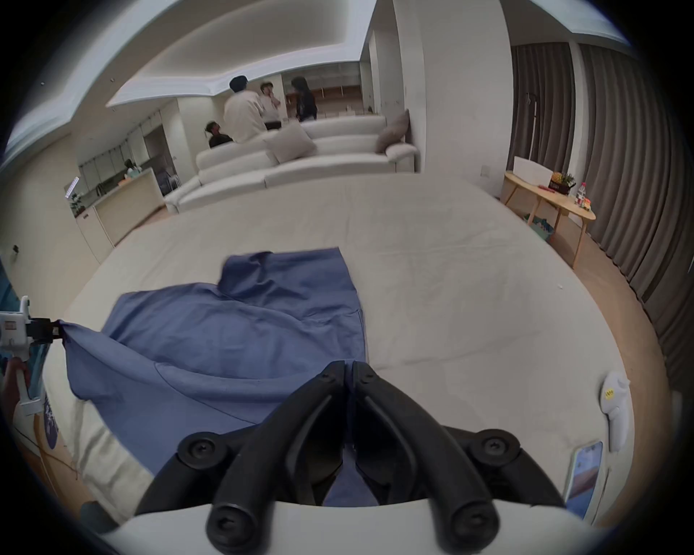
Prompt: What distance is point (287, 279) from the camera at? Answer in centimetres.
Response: ~30.2 centimetres

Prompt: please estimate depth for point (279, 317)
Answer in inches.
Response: ~10.3 inches

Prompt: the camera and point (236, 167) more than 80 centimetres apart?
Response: yes

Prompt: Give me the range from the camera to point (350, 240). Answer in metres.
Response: ~0.404 metres

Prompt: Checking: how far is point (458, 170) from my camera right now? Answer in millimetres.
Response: ~1362 millimetres

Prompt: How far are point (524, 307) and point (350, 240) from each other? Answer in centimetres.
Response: ~33.8 centimetres

